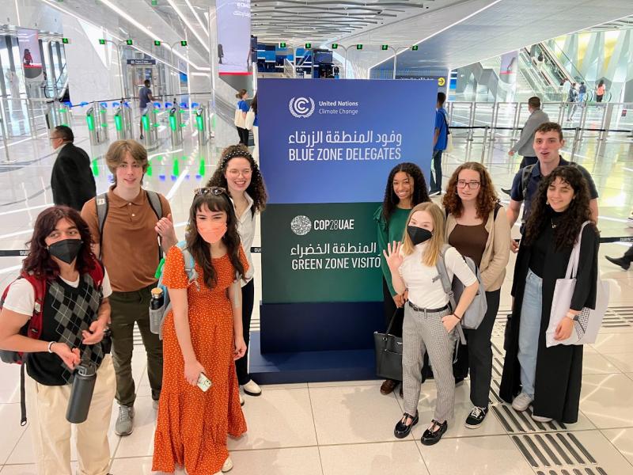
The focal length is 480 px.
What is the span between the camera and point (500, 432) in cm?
273

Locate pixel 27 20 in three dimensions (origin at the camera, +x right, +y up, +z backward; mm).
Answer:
(-6722, 5048, -11109)

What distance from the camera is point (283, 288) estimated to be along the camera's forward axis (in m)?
3.22

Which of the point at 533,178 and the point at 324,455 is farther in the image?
the point at 533,178

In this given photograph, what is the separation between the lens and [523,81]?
26.3 metres

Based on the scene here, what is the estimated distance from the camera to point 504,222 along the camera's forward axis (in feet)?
8.32

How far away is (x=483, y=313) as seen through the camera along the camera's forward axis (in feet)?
8.15

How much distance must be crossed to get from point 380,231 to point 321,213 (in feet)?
1.39

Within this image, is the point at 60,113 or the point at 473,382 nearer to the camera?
the point at 473,382

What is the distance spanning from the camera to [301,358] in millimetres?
3303

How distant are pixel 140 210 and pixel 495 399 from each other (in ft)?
7.97

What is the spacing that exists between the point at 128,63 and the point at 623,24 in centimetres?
1825

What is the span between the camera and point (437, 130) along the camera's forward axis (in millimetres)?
7586

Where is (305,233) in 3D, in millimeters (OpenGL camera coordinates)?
(-75, 23, -3137)

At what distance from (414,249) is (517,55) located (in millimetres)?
27514

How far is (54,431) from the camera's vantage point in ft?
6.23

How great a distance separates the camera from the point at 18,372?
3.21 metres

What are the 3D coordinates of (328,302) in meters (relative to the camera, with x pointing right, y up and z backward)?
(0.08, -0.44, -3.27)

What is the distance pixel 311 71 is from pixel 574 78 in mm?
13128

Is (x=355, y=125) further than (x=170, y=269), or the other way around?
(x=355, y=125)

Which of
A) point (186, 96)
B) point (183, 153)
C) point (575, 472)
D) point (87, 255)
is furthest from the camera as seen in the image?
point (186, 96)

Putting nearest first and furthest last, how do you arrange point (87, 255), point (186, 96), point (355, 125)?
point (87, 255) < point (355, 125) < point (186, 96)

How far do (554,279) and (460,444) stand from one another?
40.7 inches
